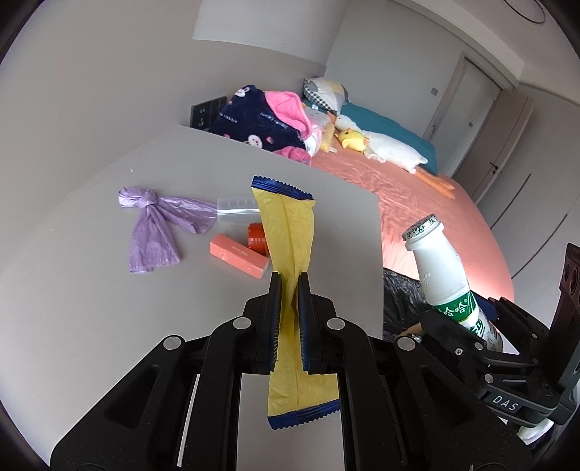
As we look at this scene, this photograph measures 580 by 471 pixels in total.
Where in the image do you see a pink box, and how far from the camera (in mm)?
(239,261), 232 mm

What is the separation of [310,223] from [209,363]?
0.327 feet

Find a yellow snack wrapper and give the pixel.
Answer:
(290, 232)

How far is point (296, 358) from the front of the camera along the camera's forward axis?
0.095m

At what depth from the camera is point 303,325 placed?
7.8cm

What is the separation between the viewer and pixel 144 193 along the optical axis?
251mm

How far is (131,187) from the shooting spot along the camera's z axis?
0.276 metres

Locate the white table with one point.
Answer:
(91, 308)

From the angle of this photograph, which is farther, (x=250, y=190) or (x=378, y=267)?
(x=250, y=190)

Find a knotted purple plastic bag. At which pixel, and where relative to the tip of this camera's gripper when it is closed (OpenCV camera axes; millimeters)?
(156, 225), offset (-158, -41, 98)

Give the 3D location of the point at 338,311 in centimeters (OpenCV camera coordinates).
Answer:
(5.3, 9.2, 23.8)

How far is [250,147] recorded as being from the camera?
0.450 meters

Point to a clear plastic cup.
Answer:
[237,210]

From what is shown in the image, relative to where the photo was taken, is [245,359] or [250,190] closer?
[245,359]

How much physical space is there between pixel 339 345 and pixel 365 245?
0.281 m

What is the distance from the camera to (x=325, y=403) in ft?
0.295

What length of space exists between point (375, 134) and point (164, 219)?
163.6cm

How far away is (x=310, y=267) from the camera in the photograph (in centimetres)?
27.1

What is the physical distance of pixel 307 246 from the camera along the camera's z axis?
127mm

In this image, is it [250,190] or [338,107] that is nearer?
[250,190]

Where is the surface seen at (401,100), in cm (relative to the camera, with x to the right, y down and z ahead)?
(142.4, -169.2, 228.2)

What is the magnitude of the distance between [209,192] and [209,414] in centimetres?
31.3
